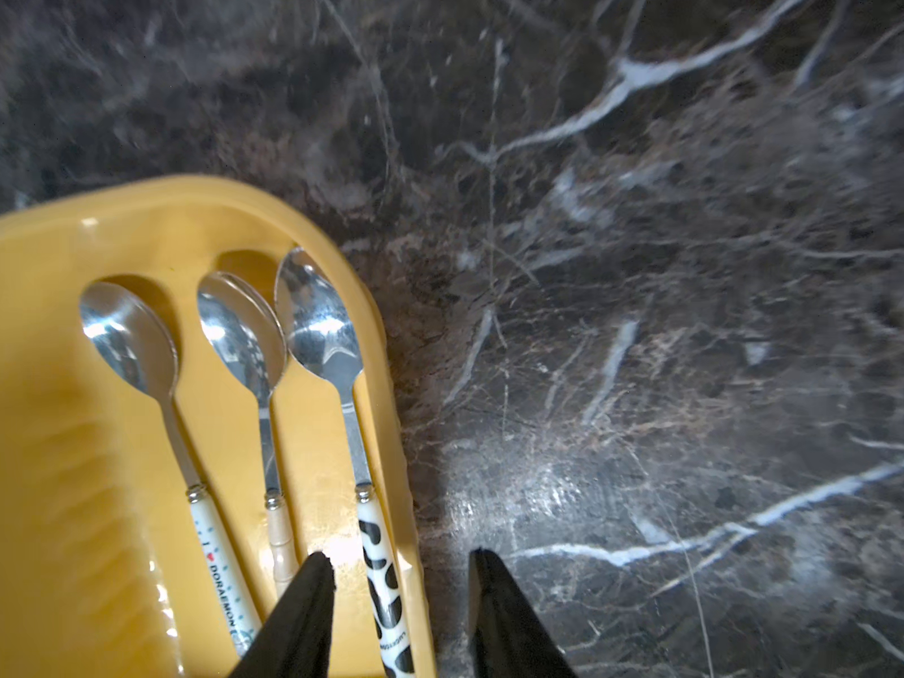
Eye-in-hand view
How far is the cream-handled utensil at (129, 335) laterally from where the fingertips are (cm)? Round it.

11 centimetres to the left

How far ahead of the fingertips is the cream-handled utensil at (129, 335), measured along the gripper's pointing direction (cm)? Round it.

~8 centimetres

